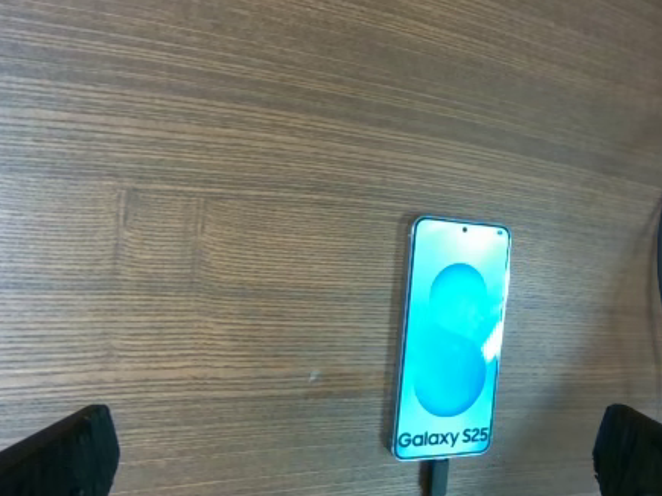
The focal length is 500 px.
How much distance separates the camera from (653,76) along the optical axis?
0.36 meters

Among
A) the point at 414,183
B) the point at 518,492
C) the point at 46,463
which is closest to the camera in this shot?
the point at 46,463

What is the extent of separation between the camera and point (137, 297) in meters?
0.25

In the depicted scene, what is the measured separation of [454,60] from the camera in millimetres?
302

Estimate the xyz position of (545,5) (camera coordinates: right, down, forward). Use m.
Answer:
(0.145, -0.163, 0.325)

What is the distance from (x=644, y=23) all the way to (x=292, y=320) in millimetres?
340

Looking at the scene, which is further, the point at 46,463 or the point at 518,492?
the point at 518,492

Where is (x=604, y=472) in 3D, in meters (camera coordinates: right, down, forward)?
(0.052, 0.043, 0.089)

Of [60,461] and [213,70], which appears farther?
[213,70]

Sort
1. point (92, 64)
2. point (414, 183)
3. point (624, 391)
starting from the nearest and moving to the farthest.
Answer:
point (92, 64) → point (414, 183) → point (624, 391)

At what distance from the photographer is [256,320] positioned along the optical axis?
10.49 inches

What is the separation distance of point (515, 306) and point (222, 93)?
22.4 centimetres

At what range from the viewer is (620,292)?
355mm

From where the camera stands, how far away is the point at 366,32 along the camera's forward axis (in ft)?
0.93

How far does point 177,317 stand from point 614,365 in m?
0.31

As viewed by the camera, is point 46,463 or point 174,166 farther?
point 174,166

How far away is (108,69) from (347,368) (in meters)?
0.20

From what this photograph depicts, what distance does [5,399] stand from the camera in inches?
9.05

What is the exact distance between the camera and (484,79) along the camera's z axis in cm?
31.0

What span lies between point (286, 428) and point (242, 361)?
0.05 metres

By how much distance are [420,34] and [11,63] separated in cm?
21.2

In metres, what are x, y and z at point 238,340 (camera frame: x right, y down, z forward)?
(-0.049, 0.049, 0.263)

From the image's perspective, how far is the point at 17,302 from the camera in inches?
9.08
